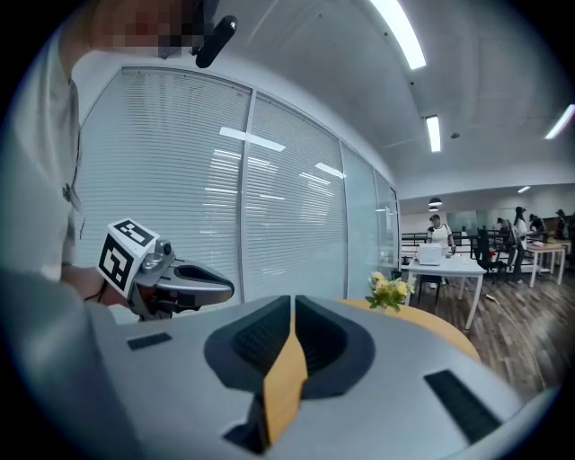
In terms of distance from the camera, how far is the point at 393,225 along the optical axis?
9.309ft

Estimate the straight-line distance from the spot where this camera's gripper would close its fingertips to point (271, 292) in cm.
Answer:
83.0

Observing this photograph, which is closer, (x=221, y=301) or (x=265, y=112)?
(x=221, y=301)

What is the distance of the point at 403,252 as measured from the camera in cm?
412.3

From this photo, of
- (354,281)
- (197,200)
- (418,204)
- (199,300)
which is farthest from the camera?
(418,204)

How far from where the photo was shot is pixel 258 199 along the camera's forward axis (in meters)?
0.812

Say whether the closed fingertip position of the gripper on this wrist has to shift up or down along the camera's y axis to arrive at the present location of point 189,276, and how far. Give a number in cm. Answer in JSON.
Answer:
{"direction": "down", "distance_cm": 2.5}

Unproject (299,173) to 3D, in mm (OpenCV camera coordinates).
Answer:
(56, -435, 1028)

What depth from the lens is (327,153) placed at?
1282mm

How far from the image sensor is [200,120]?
0.593m

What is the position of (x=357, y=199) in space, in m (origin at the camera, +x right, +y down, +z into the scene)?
(0.809, -0.360, 1.585)

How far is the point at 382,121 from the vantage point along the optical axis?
7.203 ft

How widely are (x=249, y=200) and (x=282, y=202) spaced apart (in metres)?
0.238

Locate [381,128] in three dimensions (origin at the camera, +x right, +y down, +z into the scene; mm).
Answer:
(2073, -2351, 2387)

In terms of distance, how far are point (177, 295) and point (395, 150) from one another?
15.298 ft

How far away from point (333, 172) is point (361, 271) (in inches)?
50.83

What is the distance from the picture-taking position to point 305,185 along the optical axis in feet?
3.488

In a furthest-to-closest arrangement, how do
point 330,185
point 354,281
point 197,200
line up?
point 354,281, point 330,185, point 197,200

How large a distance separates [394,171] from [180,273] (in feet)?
16.065

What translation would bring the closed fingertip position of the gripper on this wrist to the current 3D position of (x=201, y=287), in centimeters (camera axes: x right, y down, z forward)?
(-11.4, 2.5, 4.5)

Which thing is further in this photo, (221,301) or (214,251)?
(214,251)

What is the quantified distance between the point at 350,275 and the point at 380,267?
1.156 m

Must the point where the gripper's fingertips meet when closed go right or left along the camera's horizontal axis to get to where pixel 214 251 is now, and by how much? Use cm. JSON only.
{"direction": "left", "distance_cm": 40.9}

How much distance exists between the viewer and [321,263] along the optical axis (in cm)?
113.9

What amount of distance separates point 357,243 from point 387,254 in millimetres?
1549

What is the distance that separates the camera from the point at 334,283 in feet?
4.112

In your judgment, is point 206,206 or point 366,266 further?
point 366,266
